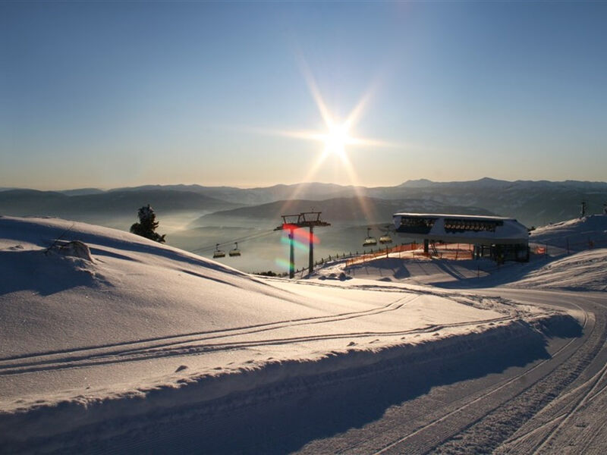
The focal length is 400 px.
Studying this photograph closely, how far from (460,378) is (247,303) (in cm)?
669

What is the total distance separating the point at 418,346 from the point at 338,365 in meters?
2.41

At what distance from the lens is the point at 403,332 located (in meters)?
11.9

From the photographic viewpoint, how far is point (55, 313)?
8852mm

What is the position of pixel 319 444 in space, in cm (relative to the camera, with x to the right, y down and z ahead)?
(23, 305, 567)

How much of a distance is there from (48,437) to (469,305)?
56.0 ft

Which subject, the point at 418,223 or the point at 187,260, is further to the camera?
the point at 418,223

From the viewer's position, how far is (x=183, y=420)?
586 cm

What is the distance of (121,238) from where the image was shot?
17297mm

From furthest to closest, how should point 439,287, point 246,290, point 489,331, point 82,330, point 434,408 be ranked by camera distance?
point 439,287
point 246,290
point 489,331
point 82,330
point 434,408

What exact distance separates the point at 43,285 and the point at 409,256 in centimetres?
3803

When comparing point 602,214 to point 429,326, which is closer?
point 429,326

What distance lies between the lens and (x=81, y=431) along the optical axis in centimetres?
530

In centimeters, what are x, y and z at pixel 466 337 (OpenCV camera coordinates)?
(420, 283, 1041)

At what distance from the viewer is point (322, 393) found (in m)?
7.05

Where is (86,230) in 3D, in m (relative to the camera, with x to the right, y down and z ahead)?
(-9.01, 0.14, 16.73)

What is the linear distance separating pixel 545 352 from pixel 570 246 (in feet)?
130

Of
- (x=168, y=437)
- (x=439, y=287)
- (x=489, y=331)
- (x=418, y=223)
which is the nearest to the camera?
(x=168, y=437)

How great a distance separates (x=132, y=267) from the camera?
43.1 ft

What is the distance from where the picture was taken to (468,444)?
231 inches

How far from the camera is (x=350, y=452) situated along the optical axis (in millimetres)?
5523

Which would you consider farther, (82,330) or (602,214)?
(602,214)

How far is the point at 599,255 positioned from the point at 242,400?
115 feet
